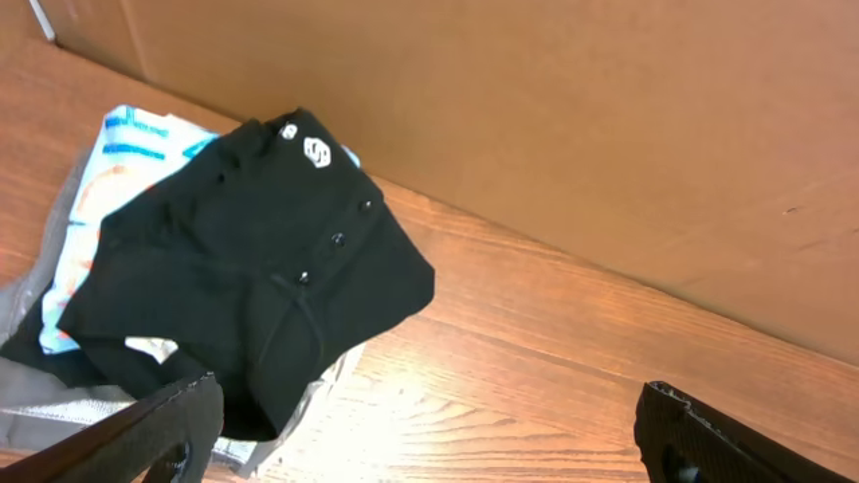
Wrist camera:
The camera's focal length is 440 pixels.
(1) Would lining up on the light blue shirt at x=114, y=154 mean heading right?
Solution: no
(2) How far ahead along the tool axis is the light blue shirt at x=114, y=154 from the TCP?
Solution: around 24.7 cm
